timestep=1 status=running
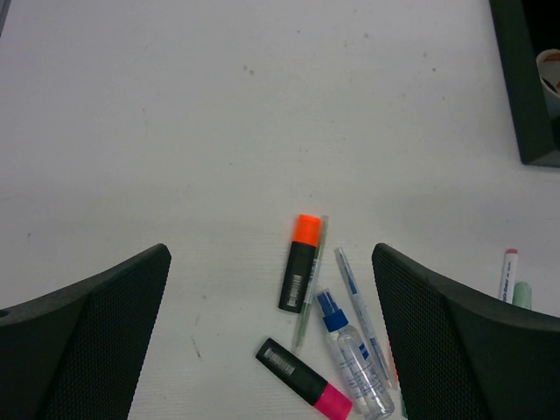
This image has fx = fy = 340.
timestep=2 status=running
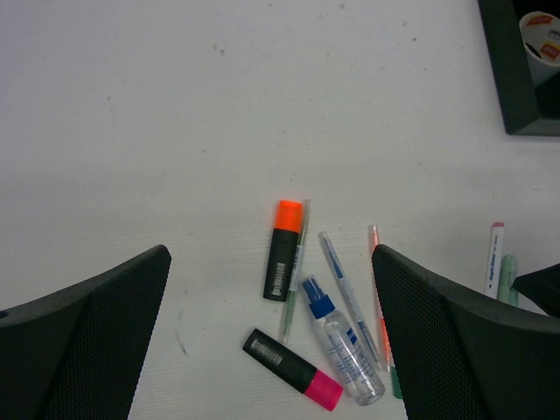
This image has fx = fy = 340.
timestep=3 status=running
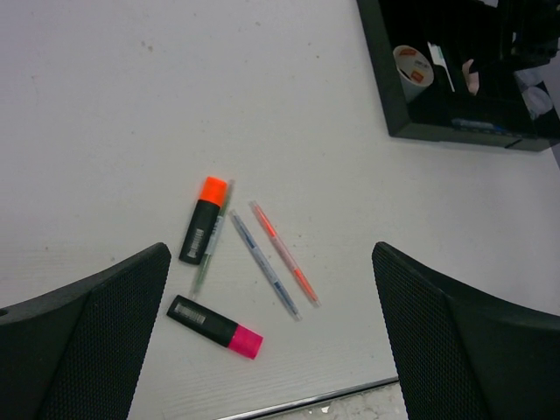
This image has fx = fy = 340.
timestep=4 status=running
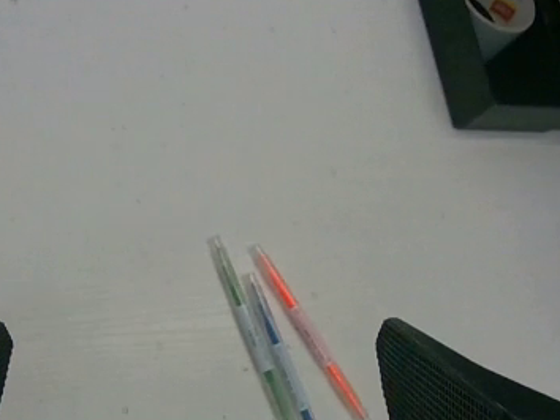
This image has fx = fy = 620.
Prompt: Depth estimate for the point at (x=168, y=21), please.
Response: approximately 0.491m

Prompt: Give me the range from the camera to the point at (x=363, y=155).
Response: approximately 0.514m

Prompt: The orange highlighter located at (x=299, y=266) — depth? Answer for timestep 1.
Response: approximately 0.356m

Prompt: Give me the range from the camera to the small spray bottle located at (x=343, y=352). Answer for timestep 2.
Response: approximately 0.321m

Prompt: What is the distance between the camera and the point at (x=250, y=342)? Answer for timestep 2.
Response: approximately 0.324m

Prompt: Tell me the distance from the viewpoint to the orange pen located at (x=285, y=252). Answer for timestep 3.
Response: approximately 0.415m

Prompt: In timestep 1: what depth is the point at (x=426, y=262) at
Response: approximately 0.392m

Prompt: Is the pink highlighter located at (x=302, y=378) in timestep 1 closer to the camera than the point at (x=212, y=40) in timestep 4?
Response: yes

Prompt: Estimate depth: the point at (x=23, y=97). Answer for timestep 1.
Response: approximately 0.388m

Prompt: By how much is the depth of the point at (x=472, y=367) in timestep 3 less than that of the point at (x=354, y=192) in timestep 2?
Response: 0.316m

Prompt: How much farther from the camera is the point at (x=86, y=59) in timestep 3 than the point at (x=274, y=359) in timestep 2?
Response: 0.092m

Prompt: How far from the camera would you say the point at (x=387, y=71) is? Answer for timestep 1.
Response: approximately 0.466m

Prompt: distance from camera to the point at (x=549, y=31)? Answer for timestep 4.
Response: approximately 0.583m

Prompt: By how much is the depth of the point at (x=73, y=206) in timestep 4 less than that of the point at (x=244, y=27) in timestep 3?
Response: 0.112m

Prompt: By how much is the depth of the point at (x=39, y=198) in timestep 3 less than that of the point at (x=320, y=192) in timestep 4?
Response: 0.140m

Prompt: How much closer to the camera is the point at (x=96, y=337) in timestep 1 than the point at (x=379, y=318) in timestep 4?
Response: 0.370m

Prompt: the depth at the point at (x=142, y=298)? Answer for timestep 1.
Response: approximately 0.124m

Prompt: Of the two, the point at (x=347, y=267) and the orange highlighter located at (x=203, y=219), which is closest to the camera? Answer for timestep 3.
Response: the orange highlighter located at (x=203, y=219)

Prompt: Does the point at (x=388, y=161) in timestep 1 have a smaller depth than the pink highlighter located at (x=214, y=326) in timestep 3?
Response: no

